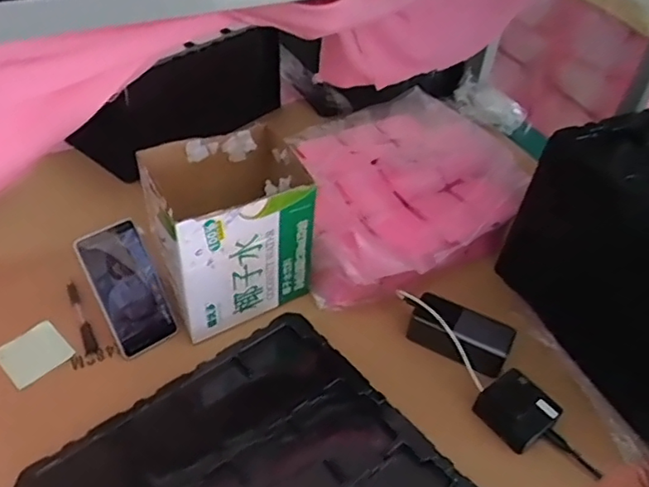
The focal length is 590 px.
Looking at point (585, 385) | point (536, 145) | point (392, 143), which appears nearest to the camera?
point (585, 385)

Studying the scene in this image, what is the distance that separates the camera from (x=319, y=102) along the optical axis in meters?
1.260

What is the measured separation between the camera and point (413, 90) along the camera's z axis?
1102 mm

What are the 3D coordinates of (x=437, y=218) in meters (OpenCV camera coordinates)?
(0.172, -0.038, 0.893)

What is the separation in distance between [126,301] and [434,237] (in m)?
0.442

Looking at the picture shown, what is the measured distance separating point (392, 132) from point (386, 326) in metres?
0.406

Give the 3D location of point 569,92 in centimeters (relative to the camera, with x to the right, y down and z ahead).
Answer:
(104.4, -64.5, 250.7)

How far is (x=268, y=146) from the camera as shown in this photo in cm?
81.3

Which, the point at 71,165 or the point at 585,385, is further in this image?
the point at 71,165

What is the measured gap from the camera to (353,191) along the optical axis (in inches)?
36.03

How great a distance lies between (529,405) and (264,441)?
0.318 meters

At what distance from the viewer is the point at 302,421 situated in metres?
0.678

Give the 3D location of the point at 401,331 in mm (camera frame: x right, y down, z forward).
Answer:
(105, 121, 809)

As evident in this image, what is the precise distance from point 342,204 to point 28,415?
0.500 metres

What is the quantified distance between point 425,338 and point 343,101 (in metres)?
0.623

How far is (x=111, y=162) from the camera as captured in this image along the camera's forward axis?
1.034 meters

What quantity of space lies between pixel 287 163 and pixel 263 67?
506 mm

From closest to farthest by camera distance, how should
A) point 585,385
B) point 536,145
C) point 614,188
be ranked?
1. point 614,188
2. point 585,385
3. point 536,145

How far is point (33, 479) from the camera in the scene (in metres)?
0.596

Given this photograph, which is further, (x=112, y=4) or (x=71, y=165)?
(x=71, y=165)

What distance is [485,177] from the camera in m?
0.955

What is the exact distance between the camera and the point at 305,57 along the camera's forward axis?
4.136 feet

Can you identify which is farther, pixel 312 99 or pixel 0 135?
pixel 312 99
